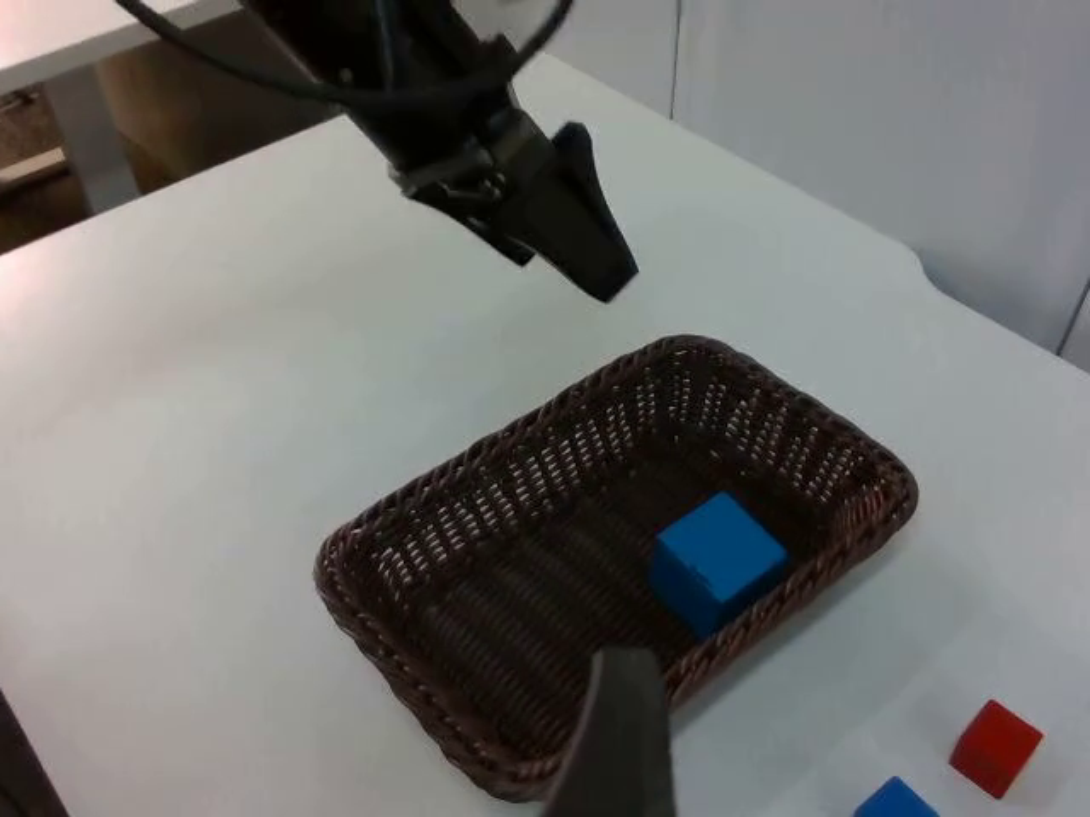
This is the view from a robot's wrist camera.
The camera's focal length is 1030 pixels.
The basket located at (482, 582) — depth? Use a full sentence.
The z-distance from the camera to the basket located at (482, 582) is 598 mm.
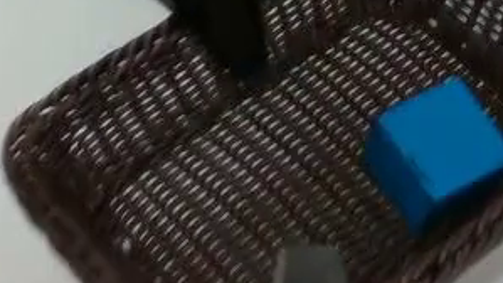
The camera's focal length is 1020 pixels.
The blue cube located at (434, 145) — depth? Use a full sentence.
The z-distance from the camera to the blue cube located at (434, 145) is 544 mm.
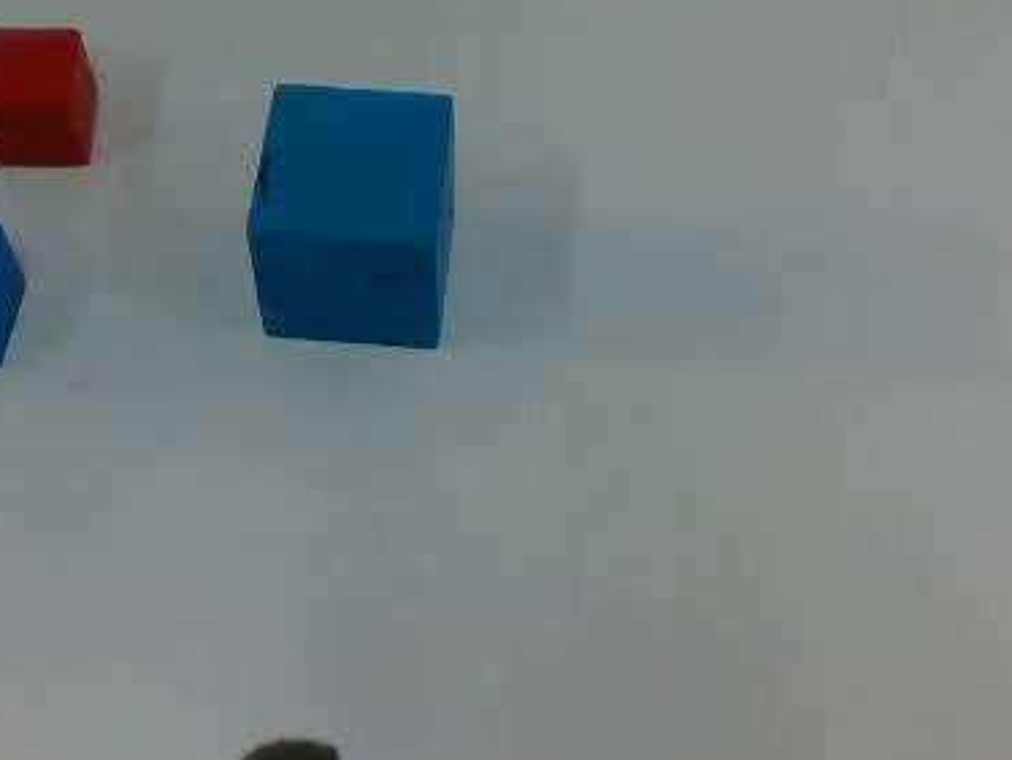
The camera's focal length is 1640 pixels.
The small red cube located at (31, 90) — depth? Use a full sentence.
The z-distance from the camera to the small red cube located at (31, 90) is 477 mm.
